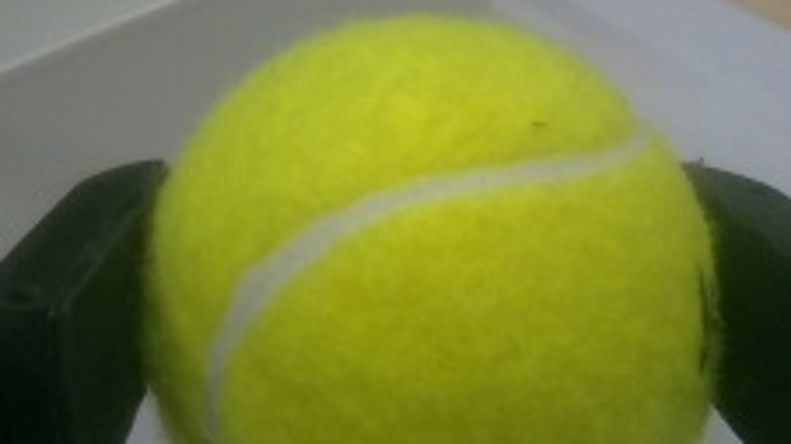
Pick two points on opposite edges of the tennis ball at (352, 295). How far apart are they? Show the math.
True size: about 5.9 cm
Edge pixels: (148, 295), (705, 295)
Size in pixels = 705 - 148 = 557 px
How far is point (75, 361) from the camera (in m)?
0.066
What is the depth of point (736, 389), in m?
0.082
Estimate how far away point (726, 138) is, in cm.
30.0
